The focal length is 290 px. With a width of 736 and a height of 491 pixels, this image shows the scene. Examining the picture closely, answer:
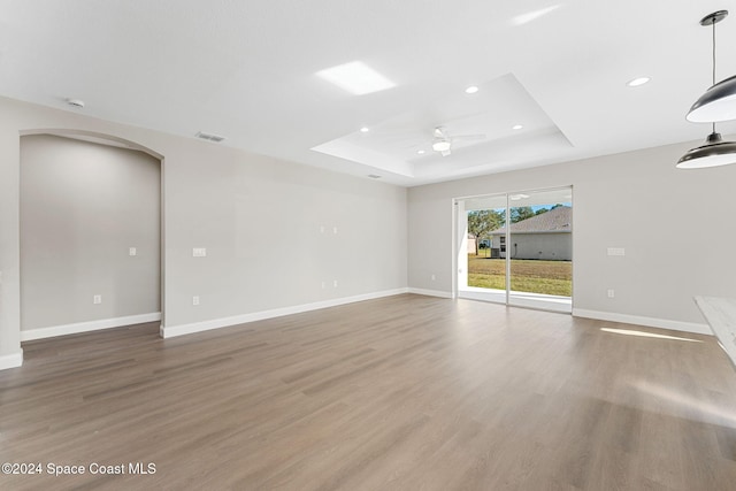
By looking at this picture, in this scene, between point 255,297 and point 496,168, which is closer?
point 255,297

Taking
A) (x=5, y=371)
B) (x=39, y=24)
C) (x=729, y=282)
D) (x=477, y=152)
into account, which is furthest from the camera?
(x=477, y=152)

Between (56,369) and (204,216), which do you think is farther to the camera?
(204,216)

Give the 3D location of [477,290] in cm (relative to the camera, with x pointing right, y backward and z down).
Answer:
(284, -750, 116)

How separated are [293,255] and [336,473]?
4224mm

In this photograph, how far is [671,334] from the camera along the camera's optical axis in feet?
13.7

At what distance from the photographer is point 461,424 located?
210 cm

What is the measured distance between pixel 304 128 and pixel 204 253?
7.94ft

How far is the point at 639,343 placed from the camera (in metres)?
3.81

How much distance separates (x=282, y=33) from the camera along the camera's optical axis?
2117 mm

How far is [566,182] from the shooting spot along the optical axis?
5.41m

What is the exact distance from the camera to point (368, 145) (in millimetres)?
5527

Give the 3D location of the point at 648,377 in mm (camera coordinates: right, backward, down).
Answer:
(2739, -2834, 1294)

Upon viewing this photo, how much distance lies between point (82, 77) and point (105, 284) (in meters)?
3.20

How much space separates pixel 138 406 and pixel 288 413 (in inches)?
48.8

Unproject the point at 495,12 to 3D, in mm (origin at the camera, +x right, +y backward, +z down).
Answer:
(836, -1906, -1536)

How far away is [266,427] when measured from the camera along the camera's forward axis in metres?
2.08

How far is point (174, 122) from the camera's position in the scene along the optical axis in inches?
146

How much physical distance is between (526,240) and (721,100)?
4.67m

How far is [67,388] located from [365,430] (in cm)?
279

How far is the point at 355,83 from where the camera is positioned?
2805 mm

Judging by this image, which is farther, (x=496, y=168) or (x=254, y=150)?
(x=496, y=168)

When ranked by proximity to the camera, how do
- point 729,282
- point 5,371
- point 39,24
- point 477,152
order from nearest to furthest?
1. point 39,24
2. point 5,371
3. point 729,282
4. point 477,152
